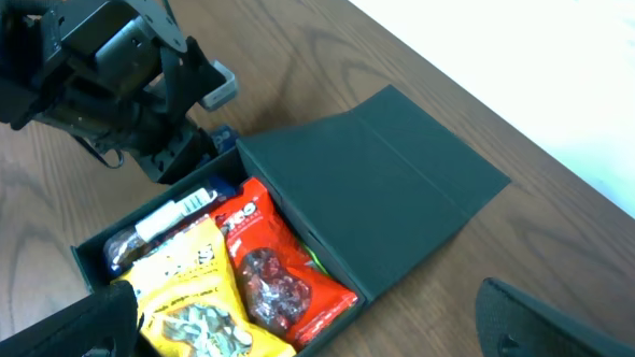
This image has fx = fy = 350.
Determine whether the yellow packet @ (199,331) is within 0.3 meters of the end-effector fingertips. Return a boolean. True
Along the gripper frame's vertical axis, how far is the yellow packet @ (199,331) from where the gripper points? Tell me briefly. It's 165 millimeters down.
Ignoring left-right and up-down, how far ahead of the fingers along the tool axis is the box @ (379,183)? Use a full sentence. In the pointing direction, the distance still to close between the jaws and the box @ (379,183) is 280 millimeters.
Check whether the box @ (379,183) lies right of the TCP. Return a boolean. True
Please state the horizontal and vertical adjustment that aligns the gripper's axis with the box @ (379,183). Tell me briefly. It's 86 millimeters right and 93 millimeters down.
